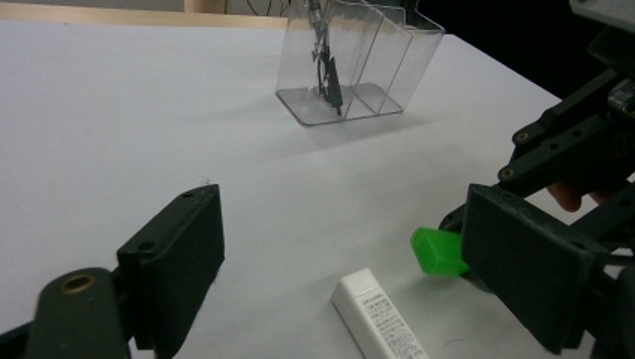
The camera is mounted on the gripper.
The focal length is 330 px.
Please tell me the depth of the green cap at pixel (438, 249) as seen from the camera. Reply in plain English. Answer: Looks like 15.6 cm.
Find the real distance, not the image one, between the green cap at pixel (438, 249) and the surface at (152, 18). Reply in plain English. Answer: About 43.1 cm, straight-line.
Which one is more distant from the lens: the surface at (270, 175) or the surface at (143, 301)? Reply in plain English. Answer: It's the surface at (270, 175).
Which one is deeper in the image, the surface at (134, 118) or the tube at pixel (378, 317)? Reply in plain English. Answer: The surface at (134, 118) sits farther back.
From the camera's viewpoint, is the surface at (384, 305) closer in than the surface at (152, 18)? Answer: Yes.
